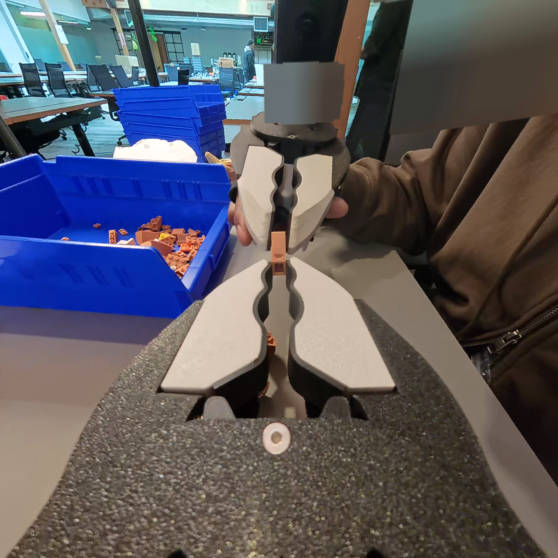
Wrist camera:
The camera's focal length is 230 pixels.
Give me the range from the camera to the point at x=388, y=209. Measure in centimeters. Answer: It's roughly 32.9 cm from the lens.
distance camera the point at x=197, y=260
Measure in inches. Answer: 9.9 in.
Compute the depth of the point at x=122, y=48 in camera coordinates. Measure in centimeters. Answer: Maybe 475.0 cm.
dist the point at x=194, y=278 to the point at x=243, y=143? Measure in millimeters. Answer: Roughly 128 mm.
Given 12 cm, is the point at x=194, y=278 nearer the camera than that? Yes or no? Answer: no
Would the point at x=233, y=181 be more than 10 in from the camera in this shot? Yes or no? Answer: yes
